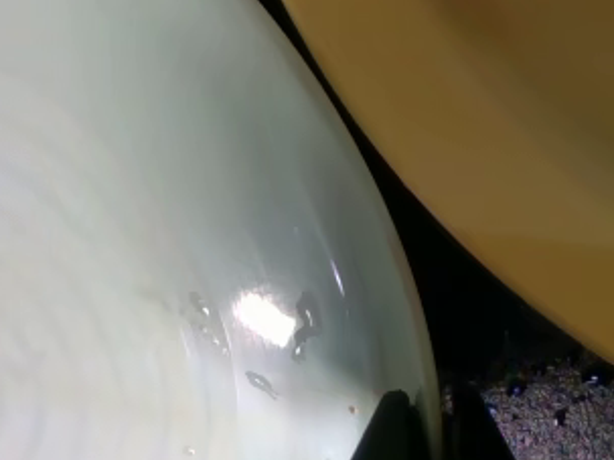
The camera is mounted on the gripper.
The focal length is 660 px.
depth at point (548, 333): 8.9 cm
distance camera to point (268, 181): 9.1 cm
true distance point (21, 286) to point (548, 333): 7.9 cm
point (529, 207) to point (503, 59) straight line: 1.9 cm
